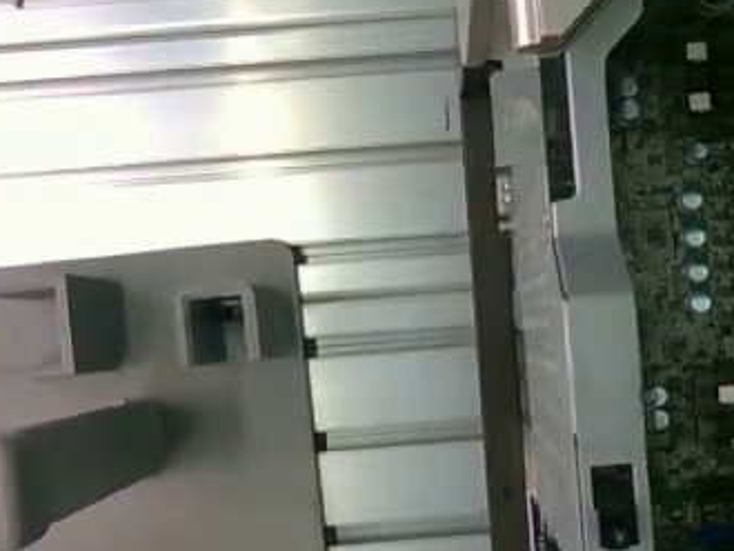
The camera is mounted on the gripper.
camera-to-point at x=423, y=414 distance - 0.370 metres
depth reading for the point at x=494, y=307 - 0.349 metres
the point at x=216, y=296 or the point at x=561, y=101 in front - The point at x=561, y=101
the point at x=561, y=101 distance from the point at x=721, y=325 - 0.168 metres
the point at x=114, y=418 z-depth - 0.332 metres
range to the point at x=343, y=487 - 0.372 metres
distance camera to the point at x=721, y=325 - 0.342 metres
